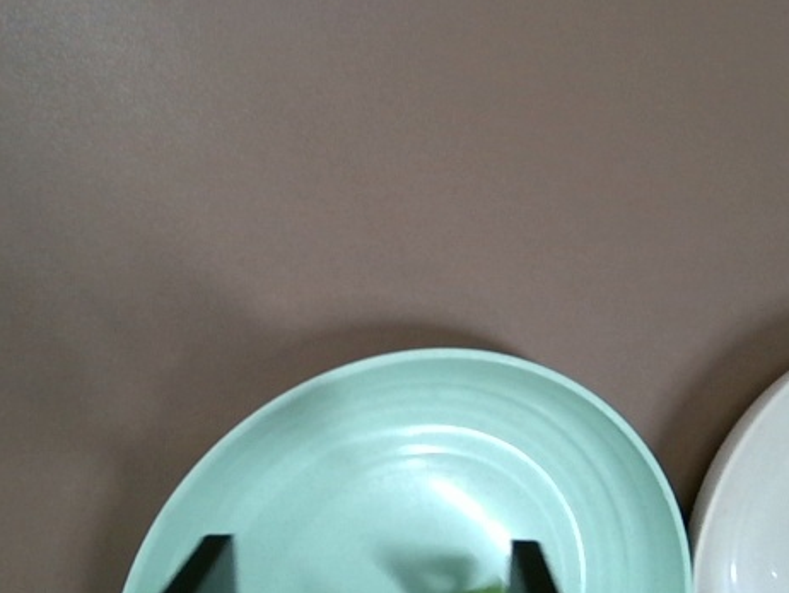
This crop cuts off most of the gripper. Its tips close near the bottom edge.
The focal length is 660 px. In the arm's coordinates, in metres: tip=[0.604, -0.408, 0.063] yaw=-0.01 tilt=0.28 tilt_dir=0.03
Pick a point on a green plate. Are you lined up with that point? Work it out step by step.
Green plate: at (376, 491)
Going straight down, the gripper lands at: (330, 504)
Error right in the image ≈ 0.016 m
Error up in the image ≈ 0.003 m
Image right, in the arm's axes = (cos(yaw), sin(yaw)) = (cos(-0.01), sin(-0.01)) = (1.000, -0.010)
Image up, in the arm's axes = (-sin(yaw), cos(yaw)) = (0.010, 1.000)
Move = error right × image right + error up × image up = 0.016 × (1.000, -0.010) + 0.003 × (0.010, 1.000) = (0.016, 0.003) m
Goal = tip + move = (0.604, -0.408) + (0.016, 0.003) = (0.620, -0.405) m
Length of the move = √(0.016² + 0.003²) = 0.016 m
Lined up (within 0.02 m)? 0.016 < 0.02, so yes
